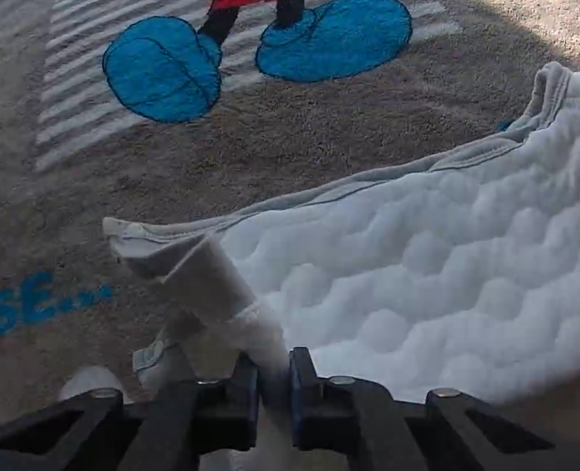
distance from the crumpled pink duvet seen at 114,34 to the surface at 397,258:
Not in frame
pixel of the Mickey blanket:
207,107
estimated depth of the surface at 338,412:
96 mm
